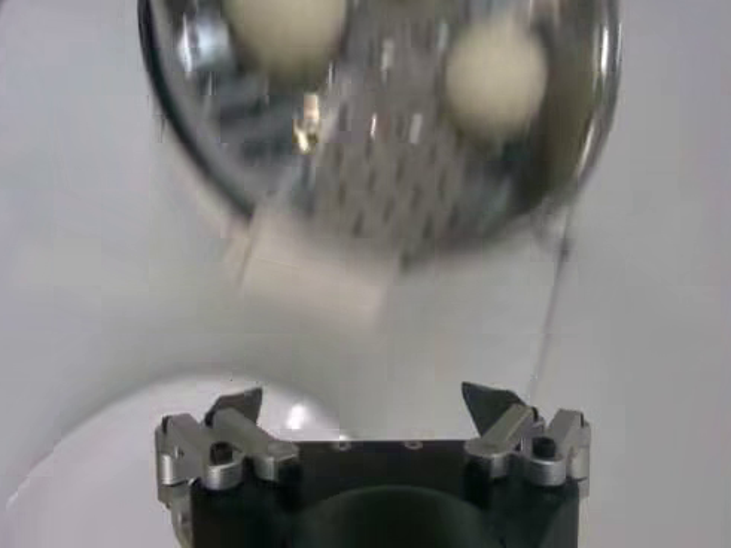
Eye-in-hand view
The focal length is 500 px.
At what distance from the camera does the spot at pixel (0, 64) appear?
365 mm.
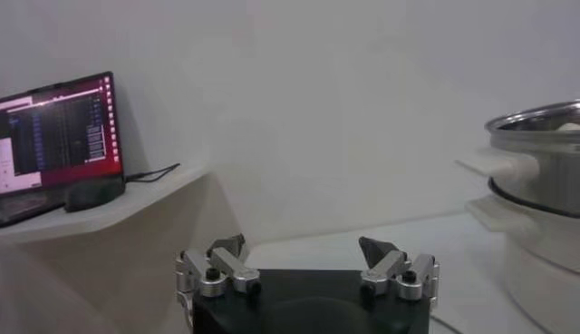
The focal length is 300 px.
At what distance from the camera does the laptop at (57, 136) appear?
724 mm.
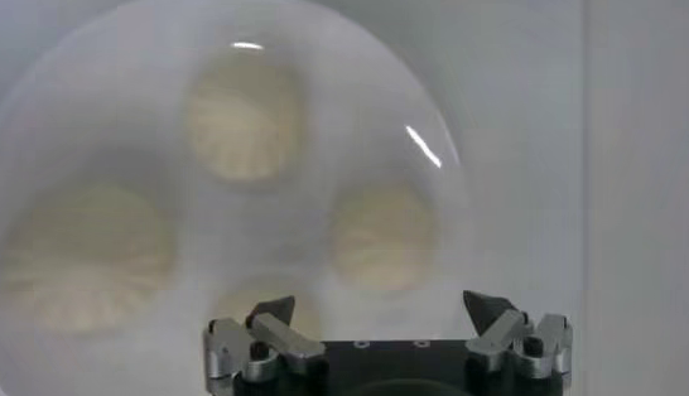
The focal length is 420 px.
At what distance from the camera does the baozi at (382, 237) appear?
310 mm.
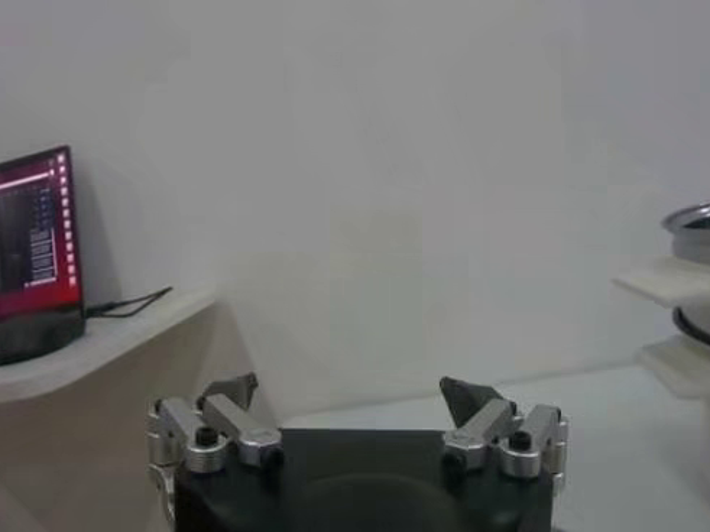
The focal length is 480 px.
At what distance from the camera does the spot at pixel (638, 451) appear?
405 mm.
